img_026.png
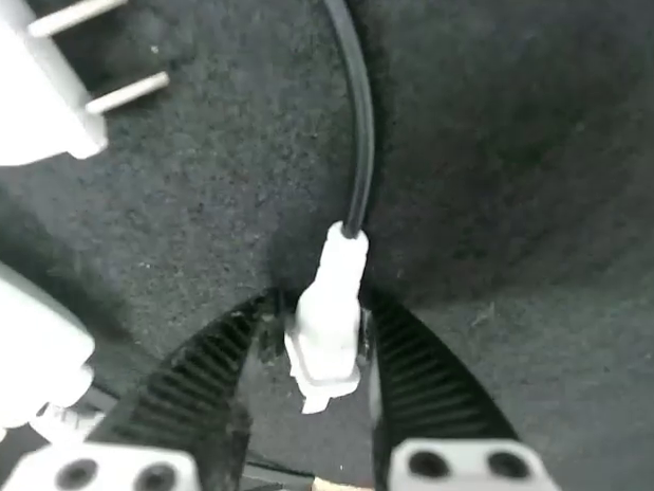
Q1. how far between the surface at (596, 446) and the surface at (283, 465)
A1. They're about 12.2 centimetres apart.

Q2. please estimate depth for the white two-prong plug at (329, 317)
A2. Its depth is about 11.5 centimetres.

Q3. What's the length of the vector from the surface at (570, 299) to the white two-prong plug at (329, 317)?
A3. I'd say 5.9 centimetres.

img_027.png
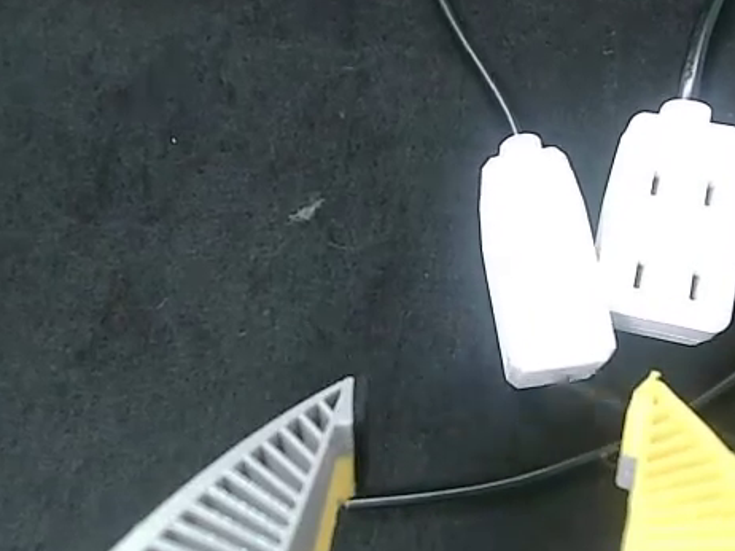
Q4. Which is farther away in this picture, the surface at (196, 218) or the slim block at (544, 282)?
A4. I think the surface at (196, 218).

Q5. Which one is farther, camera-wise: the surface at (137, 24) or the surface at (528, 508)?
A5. The surface at (137, 24).

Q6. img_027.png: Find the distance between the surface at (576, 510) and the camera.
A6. 15.7 centimetres or so.

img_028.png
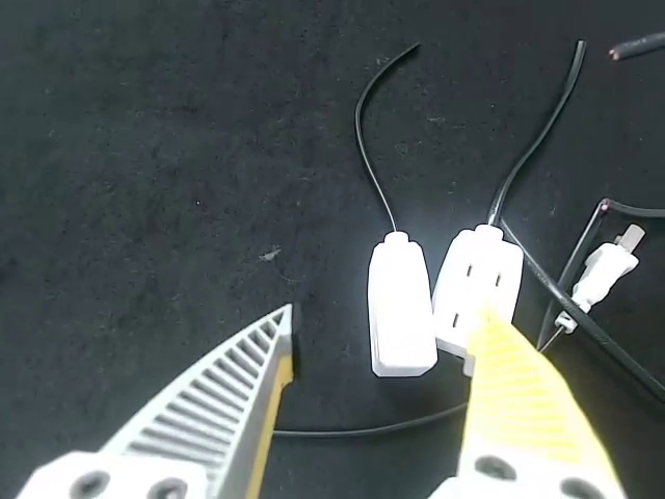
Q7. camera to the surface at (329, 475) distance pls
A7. I'd estimate 17.3 centimetres.

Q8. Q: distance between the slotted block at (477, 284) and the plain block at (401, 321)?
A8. Just about 3.6 centimetres.

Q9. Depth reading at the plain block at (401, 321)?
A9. 16.6 centimetres from the camera.

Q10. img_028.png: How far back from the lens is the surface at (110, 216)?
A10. The camera is 20.3 centimetres from the surface at (110, 216).

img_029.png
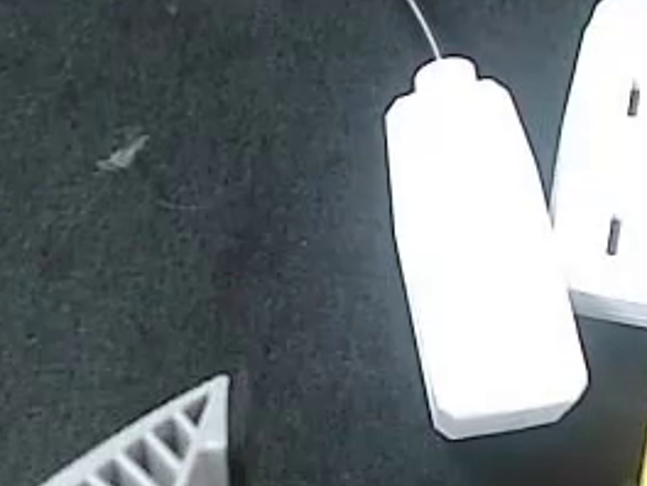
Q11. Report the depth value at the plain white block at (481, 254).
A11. Estimated at 15.0 centimetres.

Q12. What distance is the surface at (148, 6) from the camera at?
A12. The camera is 18.9 centimetres from the surface at (148, 6).

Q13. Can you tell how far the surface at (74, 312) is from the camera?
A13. Estimated at 17.8 centimetres.

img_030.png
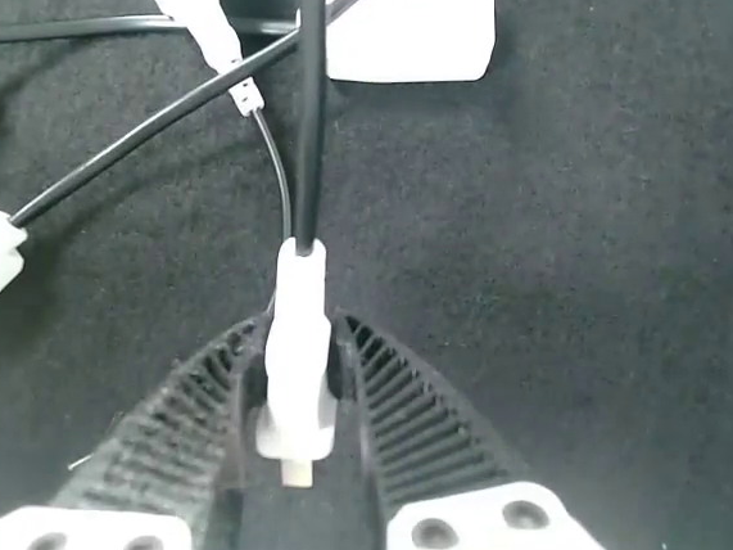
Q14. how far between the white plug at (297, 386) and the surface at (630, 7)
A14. Roughly 14.7 centimetres.

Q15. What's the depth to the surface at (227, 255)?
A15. The depth is 17.1 centimetres.

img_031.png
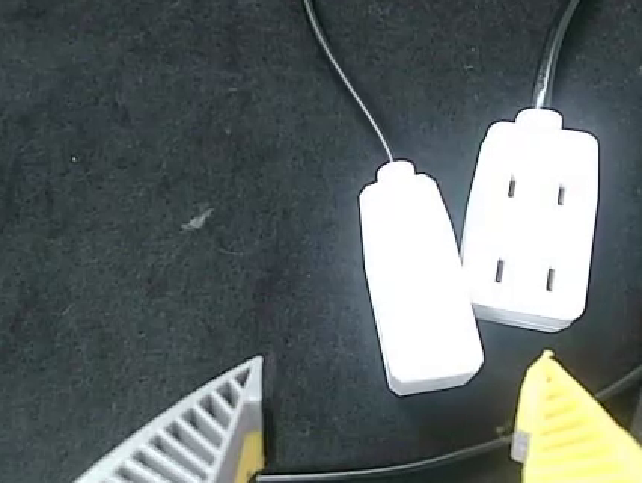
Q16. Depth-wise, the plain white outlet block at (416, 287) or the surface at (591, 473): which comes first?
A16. The surface at (591, 473) is in front.

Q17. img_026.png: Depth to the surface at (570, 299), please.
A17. Estimated at 11.9 centimetres.

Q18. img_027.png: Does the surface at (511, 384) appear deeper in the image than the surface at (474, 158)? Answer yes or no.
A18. No

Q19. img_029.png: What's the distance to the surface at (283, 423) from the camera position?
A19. Roughly 17.3 centimetres from the viewpoint.

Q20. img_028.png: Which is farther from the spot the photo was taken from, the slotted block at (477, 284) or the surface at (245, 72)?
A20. Probably the surface at (245, 72).

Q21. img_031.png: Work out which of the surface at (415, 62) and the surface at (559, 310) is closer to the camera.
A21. The surface at (559, 310).

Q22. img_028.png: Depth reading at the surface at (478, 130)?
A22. It's about 22.5 centimetres away.

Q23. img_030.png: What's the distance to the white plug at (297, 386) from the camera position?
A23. 11.9 centimetres.

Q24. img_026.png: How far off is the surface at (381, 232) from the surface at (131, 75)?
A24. Roughly 5.7 centimetres in a straight line.

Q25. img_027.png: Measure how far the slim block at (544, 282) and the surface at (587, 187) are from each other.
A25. Around 4.2 centimetres, point to point.

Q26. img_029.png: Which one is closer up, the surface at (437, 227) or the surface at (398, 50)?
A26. The surface at (437, 227) is nearer the lens.

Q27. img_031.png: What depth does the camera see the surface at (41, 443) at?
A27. That's 17.0 centimetres.

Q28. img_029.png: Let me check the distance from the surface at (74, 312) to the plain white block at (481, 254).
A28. ~6.8 centimetres

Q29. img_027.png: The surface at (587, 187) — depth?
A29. It's about 17.4 centimetres away.

